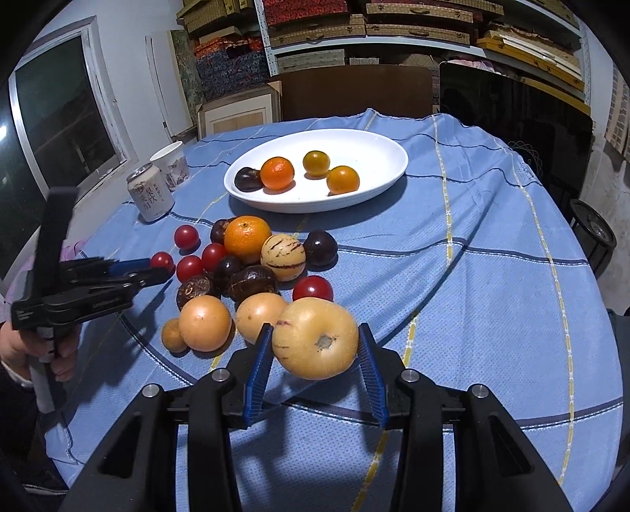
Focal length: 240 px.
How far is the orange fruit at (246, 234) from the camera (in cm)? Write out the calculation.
Actual size ≈ 4.1 cm
Edges: (236, 256), (255, 216)
Apparent size = sqrt((255 - 236)^2 + (256 - 216)^2) = 44 px
Depth = focal length * actual size / apparent size = 240 * 4.1 / 44 = 22.4 cm
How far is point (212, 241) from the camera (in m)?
0.246
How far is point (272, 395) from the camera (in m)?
0.139
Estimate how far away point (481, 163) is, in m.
0.313
